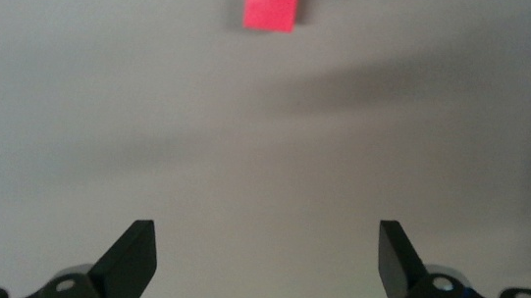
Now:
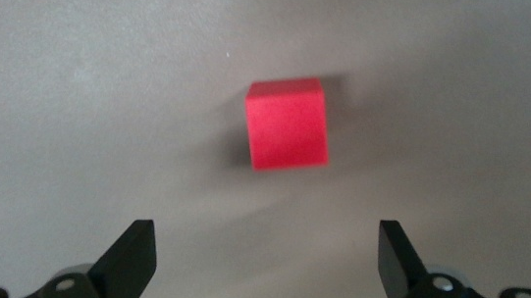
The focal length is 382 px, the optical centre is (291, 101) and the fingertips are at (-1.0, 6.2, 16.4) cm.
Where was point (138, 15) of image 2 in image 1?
out of view
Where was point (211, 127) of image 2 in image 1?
out of view
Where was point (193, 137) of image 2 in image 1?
[204, 3]
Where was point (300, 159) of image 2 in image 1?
[275, 24]
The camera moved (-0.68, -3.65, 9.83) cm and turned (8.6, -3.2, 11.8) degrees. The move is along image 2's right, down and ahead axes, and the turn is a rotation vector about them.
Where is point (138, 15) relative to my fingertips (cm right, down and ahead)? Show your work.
Same point in image 1: out of view, so can't triangulate
Estimated depth ≈ 19.0 cm
Right of the camera = (x − centre x) × depth / focal length = (138 − 291) × 19.0 / 382 = -7.6 cm
Down from the camera = (y − centre y) × depth / focal length = (15 − 101) × 19.0 / 382 = -4.3 cm
Offset = (right, down, depth) − fingertips = (-7.6, -4.3, 19.0) − (-1.0, 6.2, 16.4) = (-6.6, -10.5, 2.6) cm
Between the fingers? no
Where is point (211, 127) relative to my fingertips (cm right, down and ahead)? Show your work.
Same point in image 1: out of view, so can't triangulate
Estimated depth ≈ 20.4 cm
Right of the camera = (x − centre x) × depth / focal length = (211 − 291) × 20.4 / 382 = -4.3 cm
Down from the camera = (y − centre y) × depth / focal length = (127 − 101) × 20.4 / 382 = 1.4 cm
Offset = (right, down, depth) − fingertips = (-4.3, 1.4, 20.4) − (-1.0, 6.2, 16.4) = (-3.3, -4.8, 4.0) cm
Between the fingers? no
